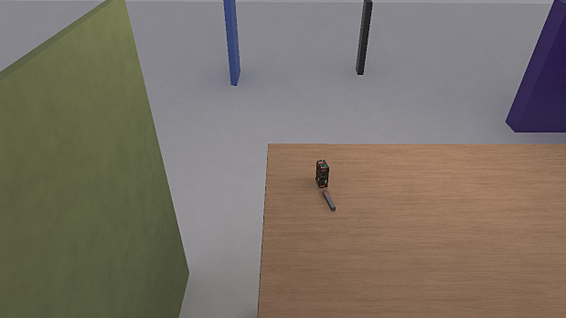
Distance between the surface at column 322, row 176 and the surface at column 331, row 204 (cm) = 8
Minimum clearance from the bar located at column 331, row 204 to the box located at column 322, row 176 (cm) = 2
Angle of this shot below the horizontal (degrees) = 38
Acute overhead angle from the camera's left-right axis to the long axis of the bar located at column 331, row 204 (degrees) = 75
